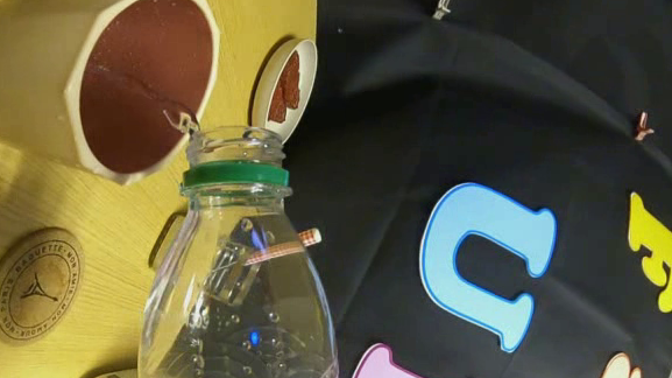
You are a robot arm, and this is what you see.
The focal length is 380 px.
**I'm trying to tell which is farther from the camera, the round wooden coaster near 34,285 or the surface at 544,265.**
the surface at 544,265

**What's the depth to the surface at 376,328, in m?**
0.613 m

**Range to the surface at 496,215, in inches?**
28.9 in

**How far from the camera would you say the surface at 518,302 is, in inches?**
26.2 in

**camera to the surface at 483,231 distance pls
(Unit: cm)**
71.6 cm

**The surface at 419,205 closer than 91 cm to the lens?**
yep

